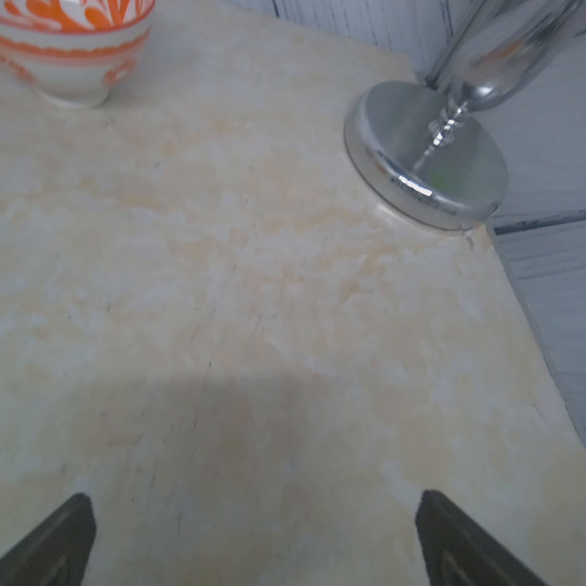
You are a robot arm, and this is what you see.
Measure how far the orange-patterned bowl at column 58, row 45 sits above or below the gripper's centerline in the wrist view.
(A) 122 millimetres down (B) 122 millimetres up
(B)
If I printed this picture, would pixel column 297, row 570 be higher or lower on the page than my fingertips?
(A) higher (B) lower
(B)
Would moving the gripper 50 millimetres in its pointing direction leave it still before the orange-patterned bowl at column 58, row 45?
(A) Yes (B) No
(A)
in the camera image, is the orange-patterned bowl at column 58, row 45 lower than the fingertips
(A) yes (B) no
(B)
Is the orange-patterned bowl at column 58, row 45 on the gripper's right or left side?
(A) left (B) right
(A)
